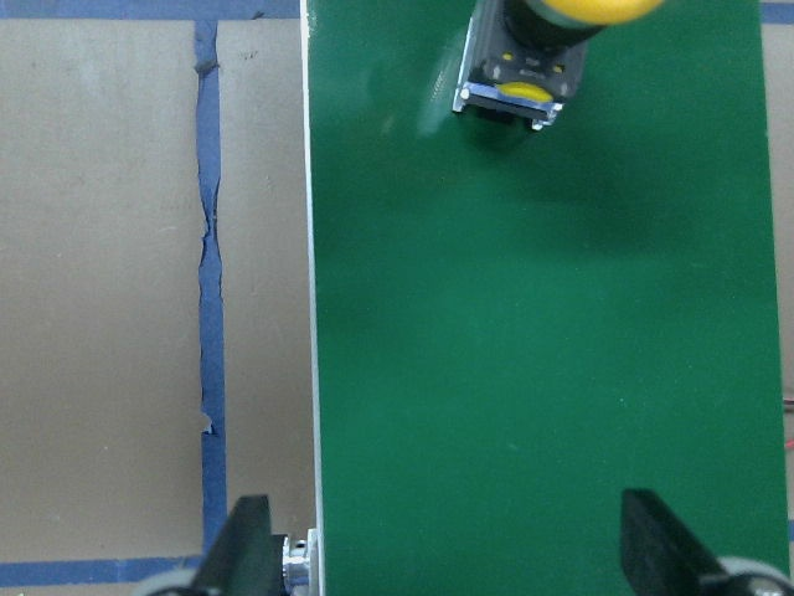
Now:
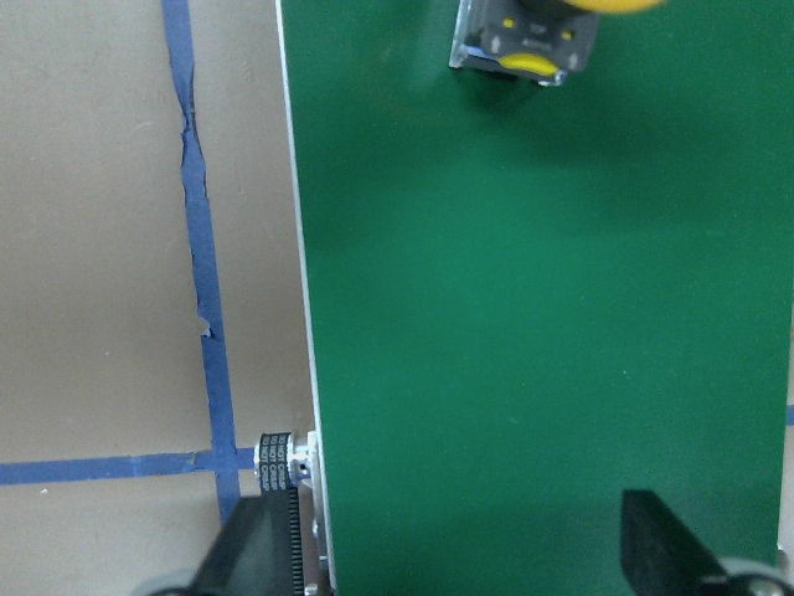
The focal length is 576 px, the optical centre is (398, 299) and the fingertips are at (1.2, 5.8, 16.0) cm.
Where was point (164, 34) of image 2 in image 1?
[195, 150]
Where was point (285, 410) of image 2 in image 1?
[282, 513]
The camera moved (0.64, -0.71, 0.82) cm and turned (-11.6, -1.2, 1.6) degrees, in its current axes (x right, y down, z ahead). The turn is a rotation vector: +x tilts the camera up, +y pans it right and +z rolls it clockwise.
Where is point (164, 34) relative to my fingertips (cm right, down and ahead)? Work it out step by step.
Match in image 1: (195, 150)
Lens distortion: small
Without the rotation = (195, 150) rotated by (11.6, 1.2, -1.6) degrees = (188, 25)
Shift in x = 188 - 164 = 24 px
Pixels from centre = 188 - 398 = -210 px
Depth = (focal length * move right - pixels from centre * move ahead) / shift = (576 * 0.64 - (-210) * 0.82) / 24 = (368.64 - (-172.2)) / 24 = 540.84 / 24 = 22.5 cm
Right of the camera = (x - centre x) * depth / focal length = (164 - 398) * 22.5 / 576 = -9.1 cm
Down from the camera = (y - centre y) * depth / focal length = (34 - 299) * 22.5 / 576 = -10.4 cm
From the fingertips = (right, down, depth) - fingertips = (-9.1, -10.4, 22.5) - (1.2, 5.8, 16.0) = (-10.3, -16.2, 6.5) cm
Between the fingers? no
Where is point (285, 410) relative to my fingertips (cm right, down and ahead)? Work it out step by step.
Match in image 1: (282, 513)
Lens distortion: small
Without the rotation = (282, 513) rotated by (11.6, 1.2, -1.6) degrees = (304, 390)
Shift in y = 390 - 410 = -20 px
Pixels from centre = 390 - 299 = 91 px
Depth = (focal length * move down - pixels from centre * move ahead) / shift = (576 * (-0.71) - 91 * 0.82) / (-20) = (-408.96 - 74.62) / (-20) = -483.58 / (-20) = 24.2 cm
Right of the camera = (x - centre x) * depth / focal length = (285 - 398) * 24.2 / 576 = -4.7 cm
Down from the camera = (y - centre y) * depth / focal length = (410 - 299) * 24.2 / 576 = 4.7 cm
From the fingertips = (right, down, depth) - fingertips = (-4.7, 4.7, 24.2) - (1.2, 5.8, 16.0) = (-5.9, -1.1, 8.2) cm
Between the fingers? no
